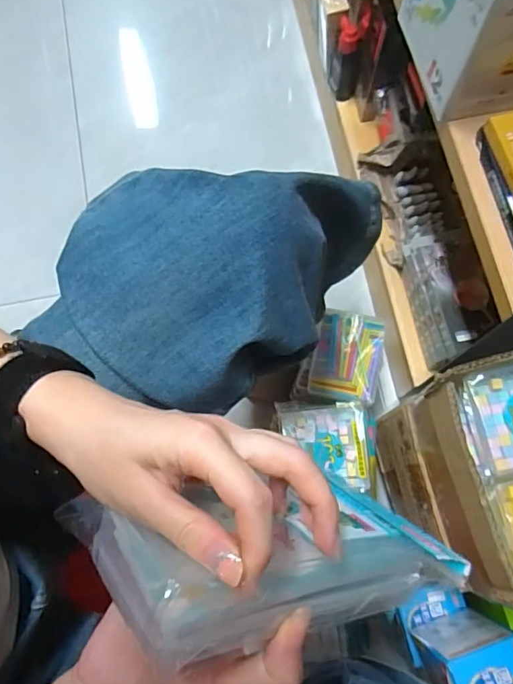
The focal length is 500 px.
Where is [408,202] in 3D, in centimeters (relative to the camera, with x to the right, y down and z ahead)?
(23.9, -21.2, 80.0)

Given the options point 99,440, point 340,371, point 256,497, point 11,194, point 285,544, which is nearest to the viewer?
point 256,497

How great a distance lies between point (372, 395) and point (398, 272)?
243 mm

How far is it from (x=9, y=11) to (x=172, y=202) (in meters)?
0.925

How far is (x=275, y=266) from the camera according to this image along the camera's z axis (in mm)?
356

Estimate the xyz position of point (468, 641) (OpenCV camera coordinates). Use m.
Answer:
(0.224, 0.319, 0.495)

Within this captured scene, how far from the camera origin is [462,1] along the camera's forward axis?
1.530 feet

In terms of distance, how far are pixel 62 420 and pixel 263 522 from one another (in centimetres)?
11.0

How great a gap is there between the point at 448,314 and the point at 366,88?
1.389 feet

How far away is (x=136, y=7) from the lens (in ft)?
3.481

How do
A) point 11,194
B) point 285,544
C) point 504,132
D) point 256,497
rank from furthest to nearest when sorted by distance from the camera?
point 11,194 > point 504,132 > point 285,544 > point 256,497

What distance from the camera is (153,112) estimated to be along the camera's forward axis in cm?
101.8

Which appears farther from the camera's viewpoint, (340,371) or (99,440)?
(340,371)

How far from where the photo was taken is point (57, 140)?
98.5 centimetres

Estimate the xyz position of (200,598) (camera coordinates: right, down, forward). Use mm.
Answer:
(-25, 114, 208)

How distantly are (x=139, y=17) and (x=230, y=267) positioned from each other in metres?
0.947

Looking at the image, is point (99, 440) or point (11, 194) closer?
point (99, 440)

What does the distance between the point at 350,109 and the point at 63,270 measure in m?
0.672

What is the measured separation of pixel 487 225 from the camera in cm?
50.6

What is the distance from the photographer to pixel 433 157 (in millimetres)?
782

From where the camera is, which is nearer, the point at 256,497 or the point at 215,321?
the point at 256,497

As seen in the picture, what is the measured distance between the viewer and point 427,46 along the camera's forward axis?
0.538 metres

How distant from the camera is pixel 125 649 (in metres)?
0.235
